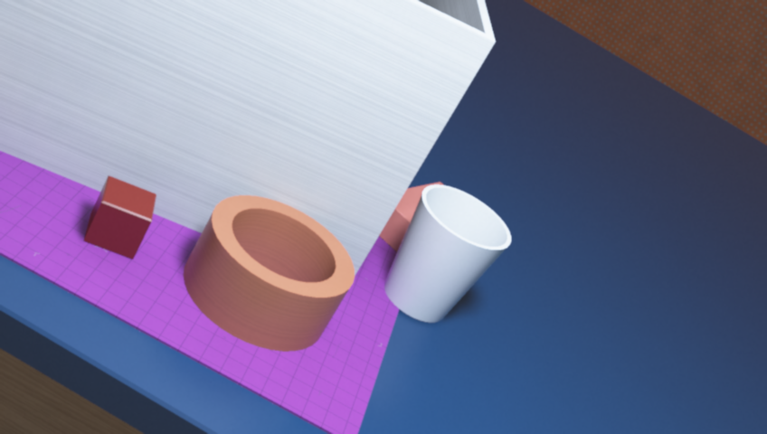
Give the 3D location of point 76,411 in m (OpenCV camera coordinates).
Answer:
(-0.495, 0.314, 2.008)

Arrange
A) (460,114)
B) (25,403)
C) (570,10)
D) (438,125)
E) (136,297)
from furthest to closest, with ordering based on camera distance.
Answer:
(570,10) > (25,403) > (460,114) > (438,125) > (136,297)

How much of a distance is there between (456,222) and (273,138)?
178mm

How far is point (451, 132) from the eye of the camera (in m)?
1.26

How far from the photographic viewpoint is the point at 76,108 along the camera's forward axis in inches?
32.68

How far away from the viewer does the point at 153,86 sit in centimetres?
82.3

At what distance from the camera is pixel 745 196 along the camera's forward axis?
1.55m

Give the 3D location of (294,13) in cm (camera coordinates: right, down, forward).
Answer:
(-5.7, -13.1, 80.0)

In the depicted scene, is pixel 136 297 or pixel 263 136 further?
pixel 263 136

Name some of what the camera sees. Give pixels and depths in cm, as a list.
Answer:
- cup (442, 254): 89.3 cm
- block (120, 217): 79.8 cm

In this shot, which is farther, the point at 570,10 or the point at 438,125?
the point at 570,10

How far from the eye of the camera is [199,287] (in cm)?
80.7

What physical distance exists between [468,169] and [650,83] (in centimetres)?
64.0

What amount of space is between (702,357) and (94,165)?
0.57m

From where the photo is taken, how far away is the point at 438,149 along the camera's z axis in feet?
3.96

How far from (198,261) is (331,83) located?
14.6 centimetres

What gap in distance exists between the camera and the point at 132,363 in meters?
0.74

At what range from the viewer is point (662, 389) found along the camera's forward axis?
1.03m
